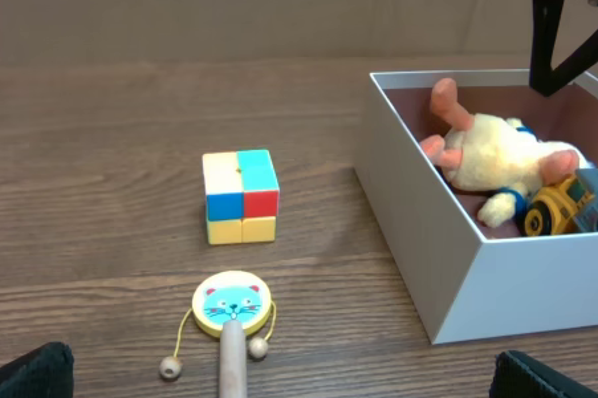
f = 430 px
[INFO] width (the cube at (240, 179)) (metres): 0.049
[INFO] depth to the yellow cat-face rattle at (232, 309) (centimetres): 26.6
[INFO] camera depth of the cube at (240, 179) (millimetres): 298
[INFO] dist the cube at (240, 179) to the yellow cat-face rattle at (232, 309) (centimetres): 8.9
